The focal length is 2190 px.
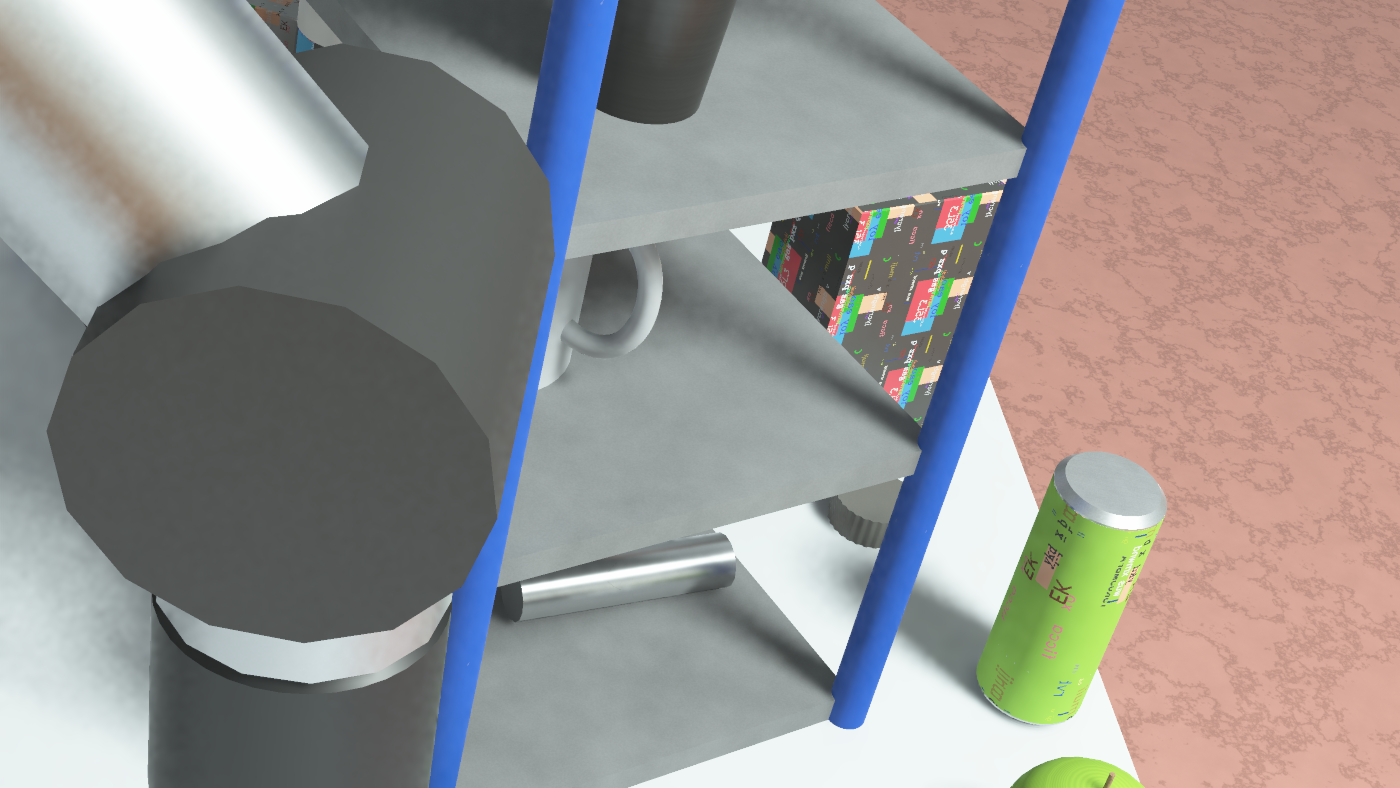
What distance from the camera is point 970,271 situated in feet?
3.727

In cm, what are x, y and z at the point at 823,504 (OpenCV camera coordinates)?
(6.5, 5.8, 114.9)

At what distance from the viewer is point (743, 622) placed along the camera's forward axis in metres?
1.045

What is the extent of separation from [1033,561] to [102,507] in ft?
2.070

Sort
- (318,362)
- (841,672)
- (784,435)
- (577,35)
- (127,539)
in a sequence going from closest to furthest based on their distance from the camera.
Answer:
(318,362)
(127,539)
(577,35)
(784,435)
(841,672)

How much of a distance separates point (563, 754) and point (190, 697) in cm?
47.0

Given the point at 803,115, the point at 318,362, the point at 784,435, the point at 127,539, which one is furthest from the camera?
the point at 784,435

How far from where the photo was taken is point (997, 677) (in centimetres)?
104.2

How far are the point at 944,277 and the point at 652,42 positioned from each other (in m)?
0.393

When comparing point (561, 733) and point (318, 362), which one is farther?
point (561, 733)

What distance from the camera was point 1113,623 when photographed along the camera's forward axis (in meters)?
1.016

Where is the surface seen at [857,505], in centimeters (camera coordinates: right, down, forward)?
(8.1, 5.7, 112.6)

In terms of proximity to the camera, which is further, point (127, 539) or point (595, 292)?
point (595, 292)

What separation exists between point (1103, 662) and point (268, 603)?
7.084 ft

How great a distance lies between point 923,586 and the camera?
111.4 centimetres

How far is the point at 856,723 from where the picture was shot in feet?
3.347

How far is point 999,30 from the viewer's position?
3769 millimetres

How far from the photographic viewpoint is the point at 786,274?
3.701 feet

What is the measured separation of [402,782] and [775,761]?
490 millimetres

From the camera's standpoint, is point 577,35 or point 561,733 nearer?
point 577,35

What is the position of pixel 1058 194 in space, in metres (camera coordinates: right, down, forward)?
(0.550, -0.306, 3.361)

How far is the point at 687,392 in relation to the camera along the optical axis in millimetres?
924

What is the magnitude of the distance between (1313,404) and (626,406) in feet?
7.582
